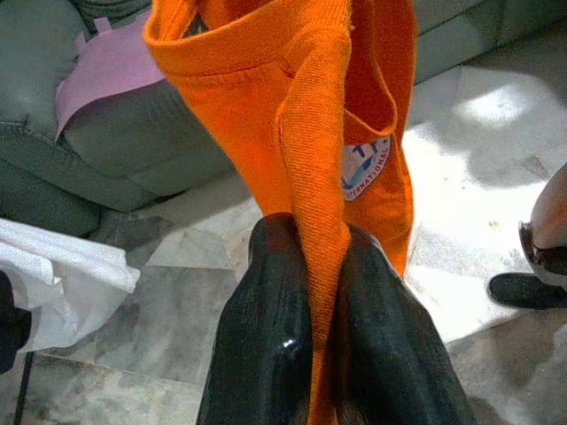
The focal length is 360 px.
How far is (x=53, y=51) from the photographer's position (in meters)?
0.943

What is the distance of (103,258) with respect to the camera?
2.714ft

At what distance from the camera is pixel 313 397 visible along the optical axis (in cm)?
6.8

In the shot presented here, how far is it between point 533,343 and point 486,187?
1.170 feet

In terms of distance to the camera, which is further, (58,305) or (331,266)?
(58,305)

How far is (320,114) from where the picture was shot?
0.247ft

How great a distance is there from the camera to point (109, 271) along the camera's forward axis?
2.715ft

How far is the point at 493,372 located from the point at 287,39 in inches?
30.47

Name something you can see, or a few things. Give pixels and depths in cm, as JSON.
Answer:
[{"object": "orange cloth", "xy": [322, 204], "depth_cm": 7.2}]

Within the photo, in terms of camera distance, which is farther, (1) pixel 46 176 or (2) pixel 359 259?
(1) pixel 46 176

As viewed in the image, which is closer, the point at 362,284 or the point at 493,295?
the point at 362,284

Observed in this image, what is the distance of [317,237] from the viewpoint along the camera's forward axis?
71 mm

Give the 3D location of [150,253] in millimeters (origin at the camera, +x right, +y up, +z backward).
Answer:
(-420, -129, -1110)

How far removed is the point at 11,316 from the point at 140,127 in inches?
18.25

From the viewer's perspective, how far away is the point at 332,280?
0.229ft

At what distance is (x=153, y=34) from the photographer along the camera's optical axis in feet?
0.454

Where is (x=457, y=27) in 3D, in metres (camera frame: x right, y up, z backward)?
(0.420, 0.454, -0.873)

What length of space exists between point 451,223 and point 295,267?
0.860m
